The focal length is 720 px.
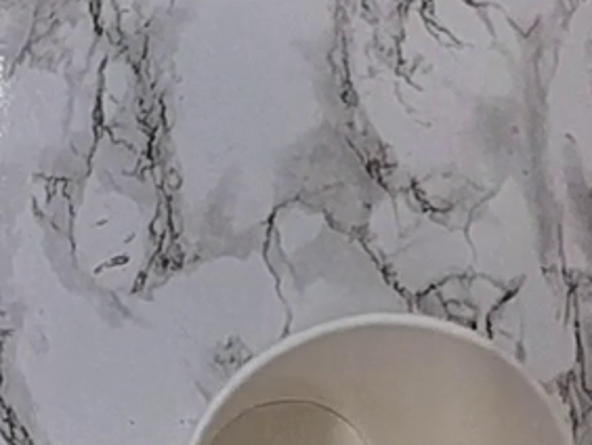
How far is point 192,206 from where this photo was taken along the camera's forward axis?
0.840 ft

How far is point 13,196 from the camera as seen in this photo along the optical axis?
24.3 cm

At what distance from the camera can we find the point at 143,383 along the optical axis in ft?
0.77

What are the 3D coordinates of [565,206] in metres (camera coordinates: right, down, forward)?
(0.113, -0.007, 0.289)

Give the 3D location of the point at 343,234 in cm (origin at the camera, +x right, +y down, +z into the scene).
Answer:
(1.7, 0.4, 26.5)

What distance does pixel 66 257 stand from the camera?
0.792 feet

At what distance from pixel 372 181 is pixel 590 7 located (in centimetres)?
15.5

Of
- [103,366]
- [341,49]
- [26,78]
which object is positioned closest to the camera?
[103,366]

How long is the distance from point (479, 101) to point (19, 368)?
0.21 meters

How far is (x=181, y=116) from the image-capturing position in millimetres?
265

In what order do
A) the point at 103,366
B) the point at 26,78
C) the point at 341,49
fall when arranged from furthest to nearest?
1. the point at 341,49
2. the point at 26,78
3. the point at 103,366

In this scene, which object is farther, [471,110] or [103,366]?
[471,110]

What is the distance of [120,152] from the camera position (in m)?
0.26

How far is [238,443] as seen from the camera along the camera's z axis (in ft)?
0.74

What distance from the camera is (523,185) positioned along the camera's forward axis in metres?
0.29

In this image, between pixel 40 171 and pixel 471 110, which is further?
pixel 471 110

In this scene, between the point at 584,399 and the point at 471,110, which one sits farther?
the point at 471,110

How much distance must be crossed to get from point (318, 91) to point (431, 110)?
0.155ft

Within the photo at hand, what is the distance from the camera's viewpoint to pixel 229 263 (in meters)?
0.25

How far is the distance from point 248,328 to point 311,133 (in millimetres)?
78

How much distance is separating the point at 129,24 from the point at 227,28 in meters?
0.04

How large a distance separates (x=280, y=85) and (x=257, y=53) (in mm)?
16

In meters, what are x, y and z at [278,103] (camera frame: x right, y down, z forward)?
(-0.007, -0.045, 0.274)
